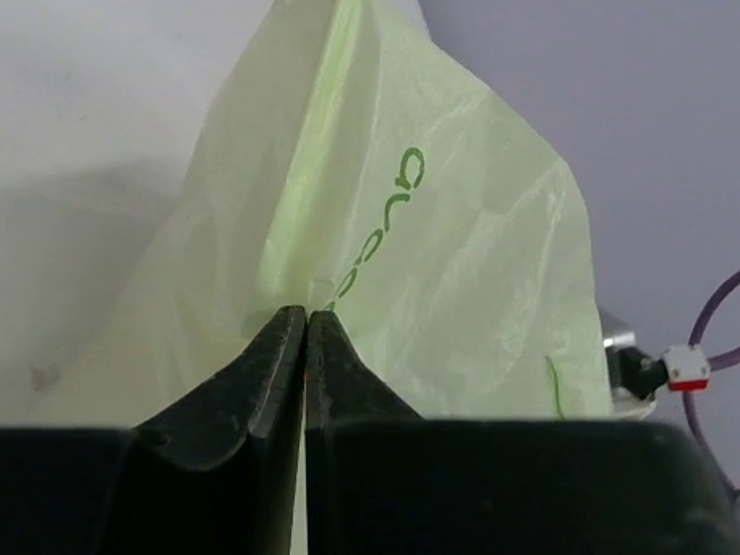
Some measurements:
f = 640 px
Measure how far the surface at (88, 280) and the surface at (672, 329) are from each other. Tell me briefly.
~73.1 centimeters
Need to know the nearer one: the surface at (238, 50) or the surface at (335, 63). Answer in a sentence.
It's the surface at (335, 63).
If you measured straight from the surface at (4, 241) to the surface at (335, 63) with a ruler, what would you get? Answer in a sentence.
It comes to 20.5 centimeters.
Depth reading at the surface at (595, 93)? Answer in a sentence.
It's 76.7 centimeters away.
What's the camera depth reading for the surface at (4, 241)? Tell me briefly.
Looks like 28.8 centimeters.
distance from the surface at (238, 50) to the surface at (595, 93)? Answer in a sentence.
That's roughly 48.1 centimeters.
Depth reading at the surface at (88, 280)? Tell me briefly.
Roughly 31.9 centimeters from the viewpoint.
